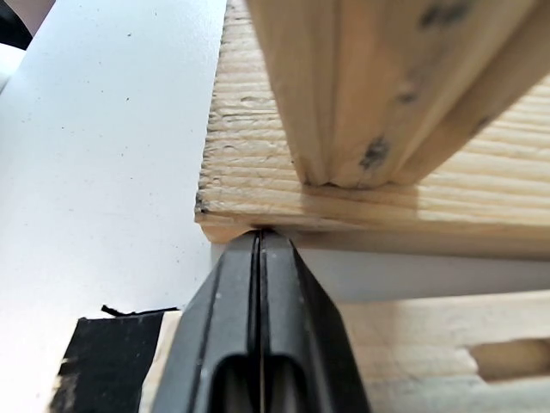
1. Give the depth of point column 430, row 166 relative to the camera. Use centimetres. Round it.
8
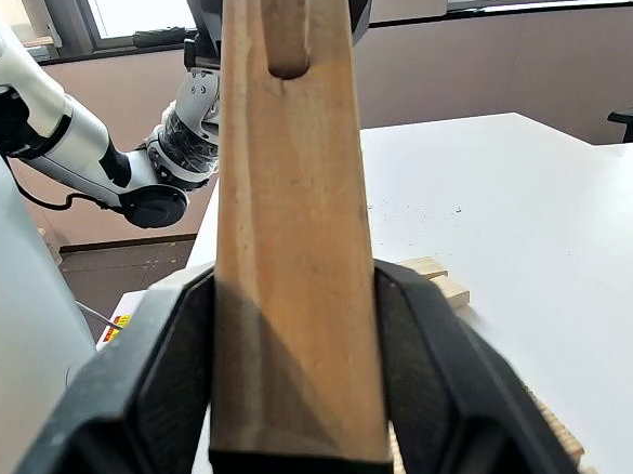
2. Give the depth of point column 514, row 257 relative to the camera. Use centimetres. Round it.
41
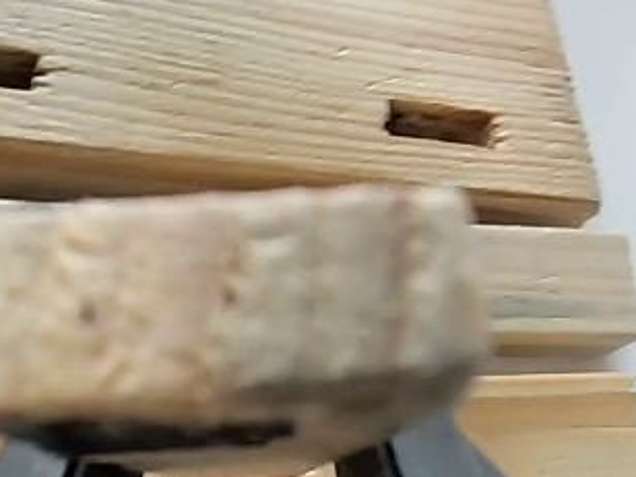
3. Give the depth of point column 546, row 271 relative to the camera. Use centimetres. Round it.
16
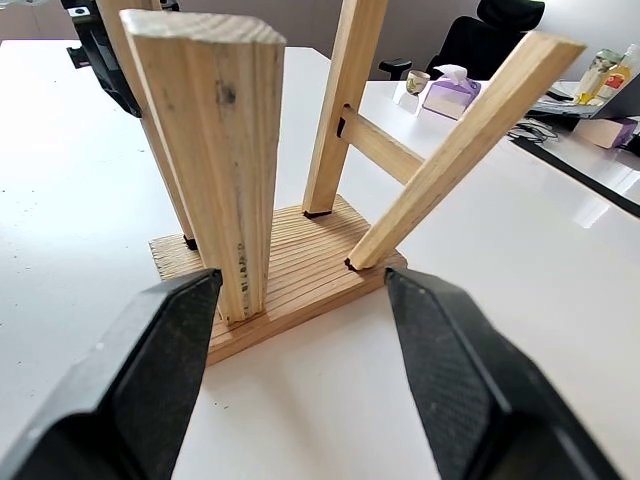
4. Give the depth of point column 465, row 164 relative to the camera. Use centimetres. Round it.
16
